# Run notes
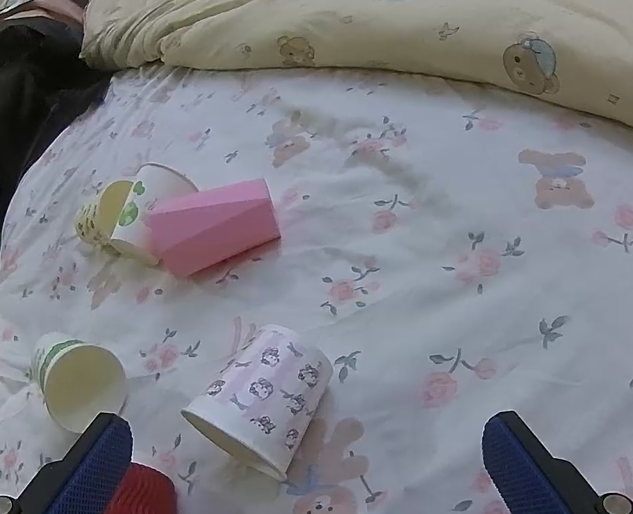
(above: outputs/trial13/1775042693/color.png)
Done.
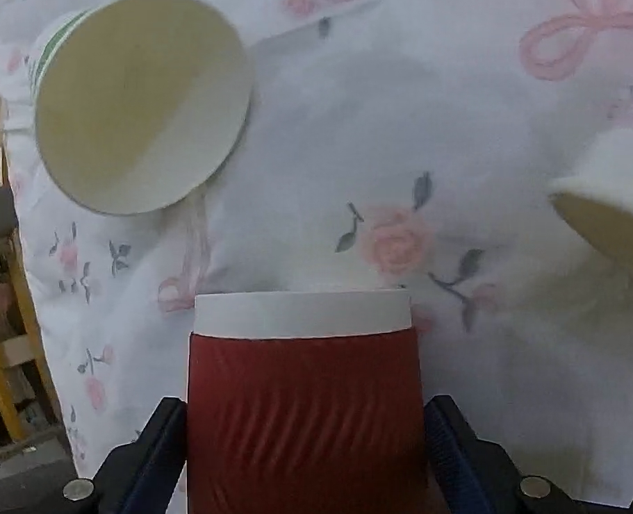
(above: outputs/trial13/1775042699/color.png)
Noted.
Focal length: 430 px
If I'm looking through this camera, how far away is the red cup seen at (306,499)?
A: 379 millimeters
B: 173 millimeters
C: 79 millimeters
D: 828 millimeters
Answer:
C
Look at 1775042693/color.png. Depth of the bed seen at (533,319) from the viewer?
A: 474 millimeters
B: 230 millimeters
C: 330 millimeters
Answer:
B
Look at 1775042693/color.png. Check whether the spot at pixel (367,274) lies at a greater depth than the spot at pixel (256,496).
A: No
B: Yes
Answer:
B
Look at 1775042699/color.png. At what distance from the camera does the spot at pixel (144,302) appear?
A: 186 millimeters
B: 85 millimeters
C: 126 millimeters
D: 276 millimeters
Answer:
A
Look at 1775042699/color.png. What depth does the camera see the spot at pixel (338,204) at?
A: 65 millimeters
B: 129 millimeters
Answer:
B
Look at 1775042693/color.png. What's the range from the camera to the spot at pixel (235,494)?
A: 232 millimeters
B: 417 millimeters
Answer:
A
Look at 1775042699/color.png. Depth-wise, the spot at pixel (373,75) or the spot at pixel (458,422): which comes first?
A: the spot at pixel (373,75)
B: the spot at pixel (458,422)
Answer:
B
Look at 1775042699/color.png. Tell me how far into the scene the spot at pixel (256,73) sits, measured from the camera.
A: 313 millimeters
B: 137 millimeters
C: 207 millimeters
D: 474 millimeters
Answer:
B
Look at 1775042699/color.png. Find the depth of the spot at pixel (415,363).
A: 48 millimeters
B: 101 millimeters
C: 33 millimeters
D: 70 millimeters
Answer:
B
